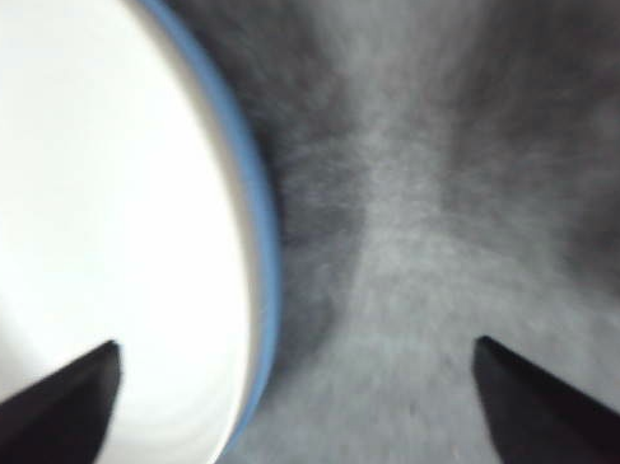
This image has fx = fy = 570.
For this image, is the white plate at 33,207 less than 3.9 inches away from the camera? No.
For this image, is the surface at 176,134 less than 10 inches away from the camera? Yes.
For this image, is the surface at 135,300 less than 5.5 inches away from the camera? No.
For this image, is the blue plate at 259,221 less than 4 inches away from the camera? No.
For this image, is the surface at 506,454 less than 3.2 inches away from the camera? No.
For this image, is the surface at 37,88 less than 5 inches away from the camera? No.
